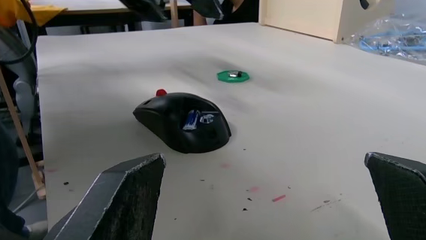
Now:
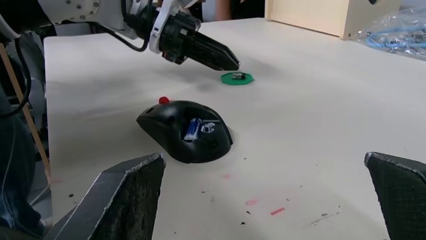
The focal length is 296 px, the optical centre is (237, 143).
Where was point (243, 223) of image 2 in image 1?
[244, 209]
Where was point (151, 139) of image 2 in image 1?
[148, 131]
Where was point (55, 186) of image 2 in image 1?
[50, 176]
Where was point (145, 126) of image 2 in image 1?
[142, 118]
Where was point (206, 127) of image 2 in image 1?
[204, 118]
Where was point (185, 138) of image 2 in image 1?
[184, 128]
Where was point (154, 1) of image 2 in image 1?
moved
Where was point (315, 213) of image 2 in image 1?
[317, 200]
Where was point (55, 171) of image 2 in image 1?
[49, 160]
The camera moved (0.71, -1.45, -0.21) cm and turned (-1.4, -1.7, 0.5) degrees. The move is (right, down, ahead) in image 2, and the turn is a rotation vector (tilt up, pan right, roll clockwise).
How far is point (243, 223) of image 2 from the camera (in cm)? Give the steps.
In image 1: (244, 209)
Lens distortion: small
With the camera's turn undone = (244, 209) rotated by (1.4, 1.7, -0.5) degrees = (253, 201)
Disparity in y = 201 - 223 = -22 px
Pixels from centre = 201 - 143 = 58 px
Depth = (focal length * move down - pixels from centre * move ahead) / disparity = (296 * (-1.45) - 58 * (-0.21)) / (-22) = (-429.2 - (-12.18)) / (-22) = -417.02 / (-22) = 19.0 cm
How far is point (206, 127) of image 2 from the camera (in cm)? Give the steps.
In image 1: (204, 118)
Lens distortion: small
With the camera's turn undone = (204, 118) rotated by (1.4, 1.7, -0.5) degrees = (213, 111)
Disparity in y = 111 - 127 = -16 px
Pixels from centre = 111 - 143 = -32 px
Depth = (focal length * move down - pixels from centre * move ahead) / disparity = (296 * (-1.45) - (-32) * (-0.21)) / (-16) = (-429.2 - 6.72) / (-16) = -435.92 / (-16) = 27.2 cm
